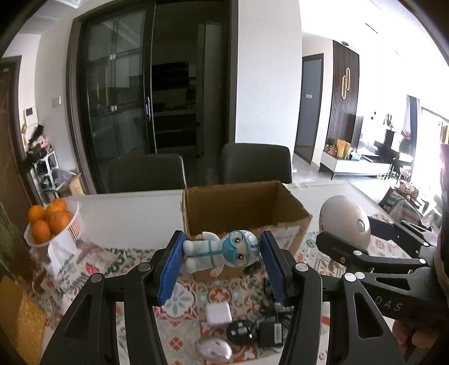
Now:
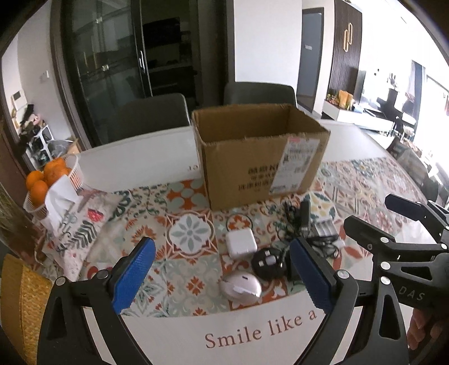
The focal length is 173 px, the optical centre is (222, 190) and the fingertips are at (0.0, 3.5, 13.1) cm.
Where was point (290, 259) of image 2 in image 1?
[260, 330]
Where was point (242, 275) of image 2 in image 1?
[215, 341]
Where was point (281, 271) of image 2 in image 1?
[252, 340]
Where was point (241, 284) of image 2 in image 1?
[214, 348]
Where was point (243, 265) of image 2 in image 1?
[219, 332]
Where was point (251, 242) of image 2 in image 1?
[227, 315]
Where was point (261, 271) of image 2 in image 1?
[233, 338]
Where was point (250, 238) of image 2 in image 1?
[226, 311]
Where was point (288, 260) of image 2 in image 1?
[259, 331]
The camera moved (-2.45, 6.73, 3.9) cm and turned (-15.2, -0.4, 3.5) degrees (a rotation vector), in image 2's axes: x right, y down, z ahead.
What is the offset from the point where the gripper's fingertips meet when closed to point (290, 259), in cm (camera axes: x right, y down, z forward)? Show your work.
Same point in image 1: (260, 330)
Lens distortion: too large to triangulate
Estimated depth ≈ 24.0 cm
Right of the camera ≈ 10.5 cm
Down from the camera ≈ 10.7 cm
From the fingertips = (right, down, depth) - fingertips = (10.5, 10.7, 24.0) - (0.0, 3.5, 13.1) = (10.5, 7.2, 10.9) cm
If I closed now, would that point be between the fingertips? no
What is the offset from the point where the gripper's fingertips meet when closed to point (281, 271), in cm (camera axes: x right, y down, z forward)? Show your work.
Same point in image 1: (252, 340)
Lens distortion: too large to triangulate
Estimated depth ≈ 23.3 cm
Right of the camera ≈ 9.1 cm
Down from the camera ≈ 12.3 cm
From the fingertips = (right, down, depth) - fingertips = (9.1, 12.3, 23.3) - (0.0, 3.5, 13.1) = (9.1, 8.8, 10.2) cm
If I closed now, would that point be between the fingertips? no
